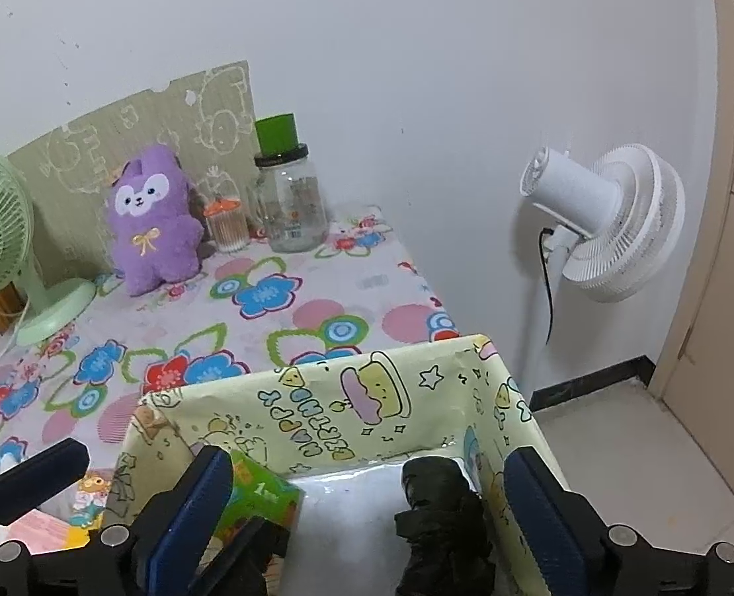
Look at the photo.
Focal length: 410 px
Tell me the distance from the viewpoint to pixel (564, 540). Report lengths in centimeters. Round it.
It's about 7 cm away.

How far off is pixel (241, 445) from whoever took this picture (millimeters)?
The depth is 217 mm.

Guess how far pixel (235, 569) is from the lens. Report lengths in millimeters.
Close to 85 mm.

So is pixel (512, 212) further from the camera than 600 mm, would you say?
yes

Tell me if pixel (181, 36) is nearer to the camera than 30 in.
yes

